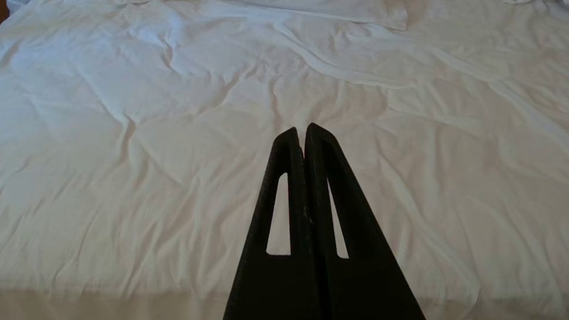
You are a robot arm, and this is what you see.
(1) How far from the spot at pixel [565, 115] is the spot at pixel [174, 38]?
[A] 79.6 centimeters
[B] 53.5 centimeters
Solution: A
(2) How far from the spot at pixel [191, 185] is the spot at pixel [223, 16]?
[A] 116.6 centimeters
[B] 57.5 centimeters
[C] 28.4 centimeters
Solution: B
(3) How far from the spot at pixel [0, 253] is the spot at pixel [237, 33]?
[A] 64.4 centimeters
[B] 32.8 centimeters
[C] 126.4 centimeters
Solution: A
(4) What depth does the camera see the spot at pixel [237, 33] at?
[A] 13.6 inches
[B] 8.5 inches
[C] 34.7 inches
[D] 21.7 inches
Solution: C
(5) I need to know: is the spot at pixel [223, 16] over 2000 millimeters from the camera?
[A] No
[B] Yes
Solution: A
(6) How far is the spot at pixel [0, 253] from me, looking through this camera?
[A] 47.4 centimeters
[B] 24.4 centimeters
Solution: A
